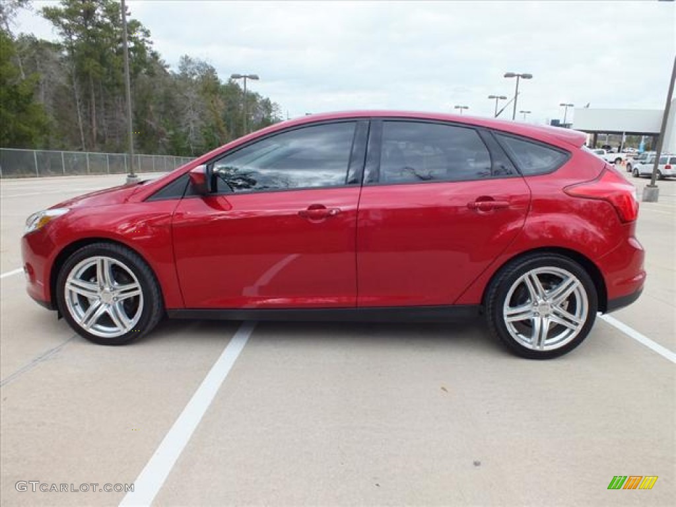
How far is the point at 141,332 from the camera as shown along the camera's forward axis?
11.7 ft

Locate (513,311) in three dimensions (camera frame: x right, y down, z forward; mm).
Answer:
(1235, 406, 3373)

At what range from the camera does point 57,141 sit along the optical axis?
48.5 m

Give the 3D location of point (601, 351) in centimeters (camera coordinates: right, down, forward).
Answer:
(199, 74, 363)

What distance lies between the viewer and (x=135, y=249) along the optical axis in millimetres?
3424

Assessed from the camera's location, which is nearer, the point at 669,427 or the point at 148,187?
the point at 669,427

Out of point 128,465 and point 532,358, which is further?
point 532,358

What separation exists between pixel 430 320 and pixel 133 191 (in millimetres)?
2386

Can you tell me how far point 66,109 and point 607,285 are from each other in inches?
2397

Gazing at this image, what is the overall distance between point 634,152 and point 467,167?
76554mm

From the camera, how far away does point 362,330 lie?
3.94 meters

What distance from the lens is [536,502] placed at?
2.08m

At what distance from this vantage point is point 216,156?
3.42 metres

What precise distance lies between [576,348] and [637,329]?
836 millimetres

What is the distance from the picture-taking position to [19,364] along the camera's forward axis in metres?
3.32

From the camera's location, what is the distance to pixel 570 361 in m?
3.44

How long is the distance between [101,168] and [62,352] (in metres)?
36.8

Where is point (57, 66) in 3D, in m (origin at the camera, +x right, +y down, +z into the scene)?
(-29.15, -19.42, 49.84)

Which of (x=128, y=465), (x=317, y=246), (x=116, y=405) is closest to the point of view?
(x=128, y=465)

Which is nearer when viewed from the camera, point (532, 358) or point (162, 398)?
point (162, 398)

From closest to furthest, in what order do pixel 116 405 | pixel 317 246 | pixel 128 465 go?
pixel 128 465
pixel 116 405
pixel 317 246

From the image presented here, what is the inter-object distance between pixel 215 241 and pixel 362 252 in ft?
3.37

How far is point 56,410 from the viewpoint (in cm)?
274
